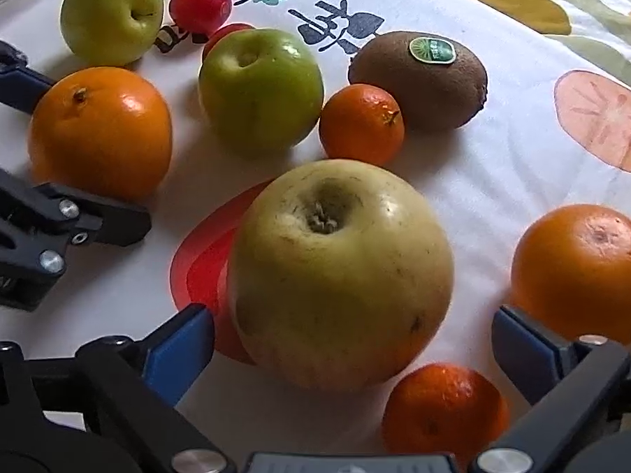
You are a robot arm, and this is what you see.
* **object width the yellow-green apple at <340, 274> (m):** 0.06
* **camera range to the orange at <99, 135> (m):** 0.17
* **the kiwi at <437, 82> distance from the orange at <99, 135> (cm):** 14
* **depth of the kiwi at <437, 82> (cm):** 22
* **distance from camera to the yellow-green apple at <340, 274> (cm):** 13
